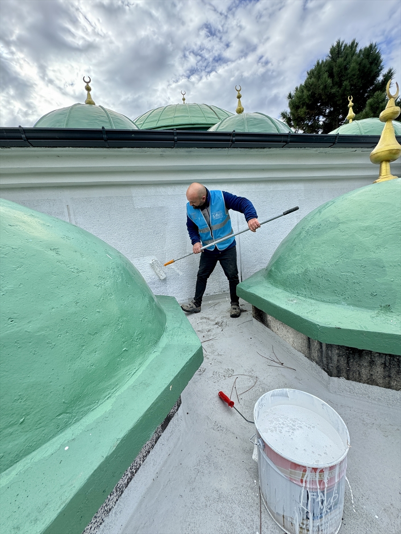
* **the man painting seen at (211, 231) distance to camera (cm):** 330.8
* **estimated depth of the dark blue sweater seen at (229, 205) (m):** 3.306
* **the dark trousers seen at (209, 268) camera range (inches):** 135.5
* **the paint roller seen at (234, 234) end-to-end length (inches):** 71.1
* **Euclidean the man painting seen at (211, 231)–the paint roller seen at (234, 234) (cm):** 30.5
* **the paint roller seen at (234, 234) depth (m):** 3.165
